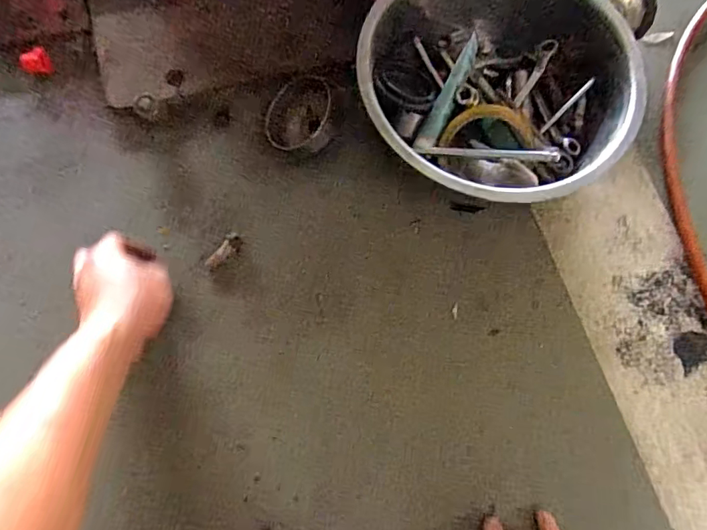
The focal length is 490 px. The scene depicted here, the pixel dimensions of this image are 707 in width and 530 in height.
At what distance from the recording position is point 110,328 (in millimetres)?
358

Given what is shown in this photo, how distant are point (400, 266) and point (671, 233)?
302 millimetres

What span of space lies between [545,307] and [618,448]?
153mm

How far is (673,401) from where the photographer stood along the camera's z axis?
0.488 m

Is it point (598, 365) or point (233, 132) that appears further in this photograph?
point (233, 132)

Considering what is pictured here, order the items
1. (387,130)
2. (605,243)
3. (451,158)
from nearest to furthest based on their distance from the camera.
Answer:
1. (387,130)
2. (451,158)
3. (605,243)

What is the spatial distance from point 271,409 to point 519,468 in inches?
10.44

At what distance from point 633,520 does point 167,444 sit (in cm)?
46.1

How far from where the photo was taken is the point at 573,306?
1.676ft

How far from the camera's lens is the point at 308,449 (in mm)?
518

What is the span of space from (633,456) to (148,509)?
0.477m

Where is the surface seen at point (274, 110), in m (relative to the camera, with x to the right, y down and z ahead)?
(-0.088, -0.173, 0.541)

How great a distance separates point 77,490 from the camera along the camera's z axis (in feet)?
0.922

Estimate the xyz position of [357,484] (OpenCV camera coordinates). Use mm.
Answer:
(4, 227, 503)

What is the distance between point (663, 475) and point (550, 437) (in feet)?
0.349

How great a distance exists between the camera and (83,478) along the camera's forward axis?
0.291m

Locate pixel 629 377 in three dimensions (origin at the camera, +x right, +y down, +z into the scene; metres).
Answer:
(0.281, 0.115, 0.494)

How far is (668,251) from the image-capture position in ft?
1.756

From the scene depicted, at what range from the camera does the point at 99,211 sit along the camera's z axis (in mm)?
525

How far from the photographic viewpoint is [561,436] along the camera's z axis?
0.498 meters

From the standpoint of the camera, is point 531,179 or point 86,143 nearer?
point 531,179

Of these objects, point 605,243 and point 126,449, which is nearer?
point 126,449

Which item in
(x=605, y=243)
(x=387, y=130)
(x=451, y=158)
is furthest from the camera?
(x=605, y=243)
